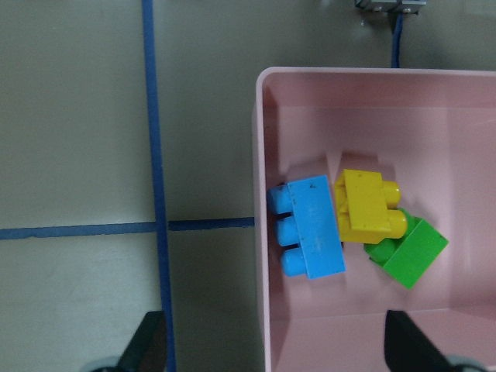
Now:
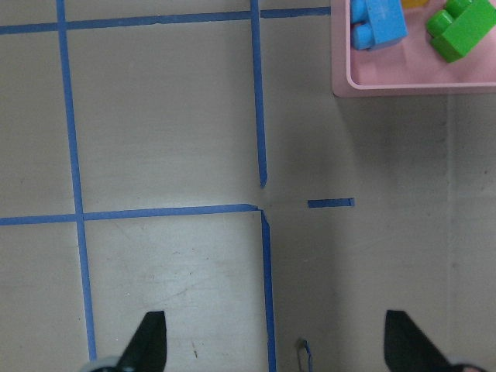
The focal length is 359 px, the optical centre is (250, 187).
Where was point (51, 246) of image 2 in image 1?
out of view
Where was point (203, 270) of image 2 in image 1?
out of view
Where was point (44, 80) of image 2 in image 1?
out of view
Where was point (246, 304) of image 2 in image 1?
out of view
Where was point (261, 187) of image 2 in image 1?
out of view
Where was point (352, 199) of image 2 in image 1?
out of view
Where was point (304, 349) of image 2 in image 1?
out of view
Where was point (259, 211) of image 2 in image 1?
out of view
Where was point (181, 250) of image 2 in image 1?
out of view
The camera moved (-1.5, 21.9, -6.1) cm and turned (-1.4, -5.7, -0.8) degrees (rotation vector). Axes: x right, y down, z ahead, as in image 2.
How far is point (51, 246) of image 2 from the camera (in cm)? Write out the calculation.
Same point in image 1: out of view, so can't triangulate
Depth by eye ≈ 46.9 cm
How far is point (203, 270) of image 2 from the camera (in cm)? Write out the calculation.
Same point in image 1: out of view, so can't triangulate
Depth by eye ≈ 47.1 cm
